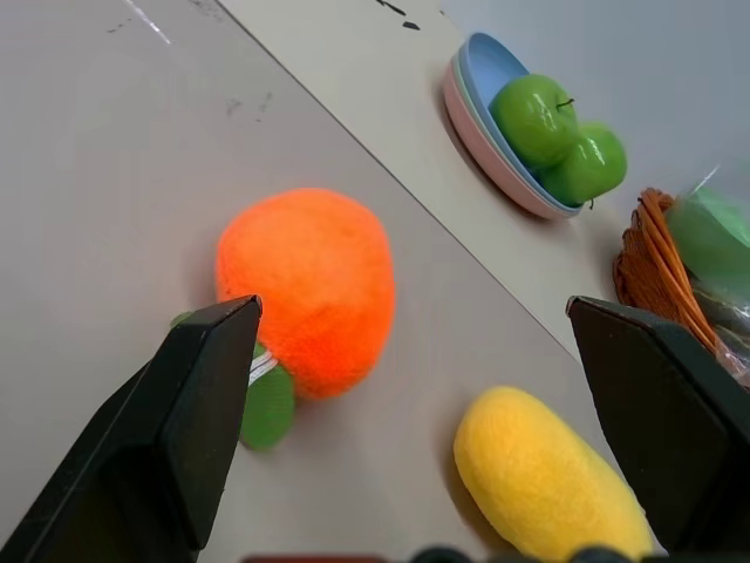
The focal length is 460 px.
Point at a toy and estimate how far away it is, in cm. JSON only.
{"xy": [543, 487], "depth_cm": 17.8}
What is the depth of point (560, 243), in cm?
41.3
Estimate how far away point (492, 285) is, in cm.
30.6
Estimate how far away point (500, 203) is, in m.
0.375
